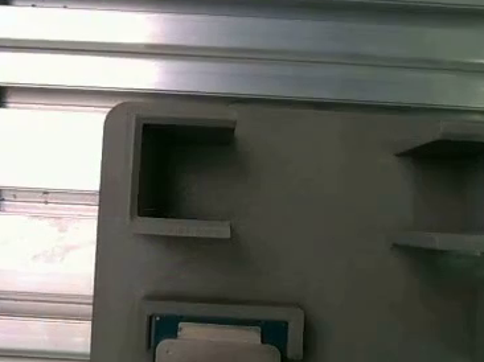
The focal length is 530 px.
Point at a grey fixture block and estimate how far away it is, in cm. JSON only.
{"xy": [479, 175], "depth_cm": 18.2}
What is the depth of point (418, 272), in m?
0.192
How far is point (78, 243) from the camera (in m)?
0.200
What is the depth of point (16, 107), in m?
0.204
